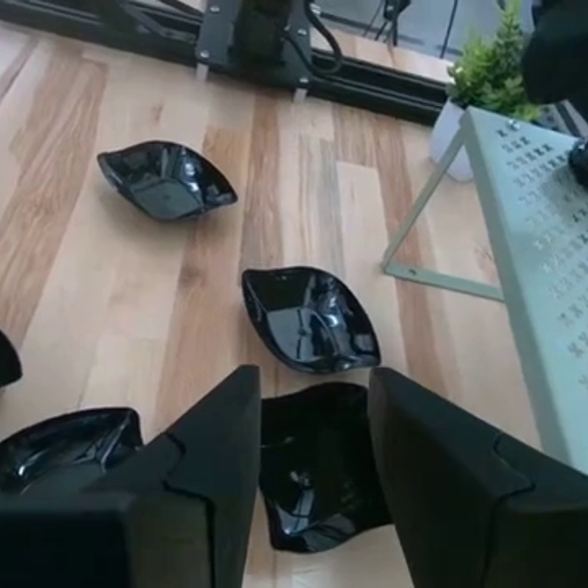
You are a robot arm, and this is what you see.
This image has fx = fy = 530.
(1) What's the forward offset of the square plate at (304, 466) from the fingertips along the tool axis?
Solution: 6.2 inches.
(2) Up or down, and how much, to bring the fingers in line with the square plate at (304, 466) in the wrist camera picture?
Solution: 5.7 inches down.
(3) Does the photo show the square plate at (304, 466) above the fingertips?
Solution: No.
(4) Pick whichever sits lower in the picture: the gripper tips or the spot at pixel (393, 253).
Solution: The gripper tips.
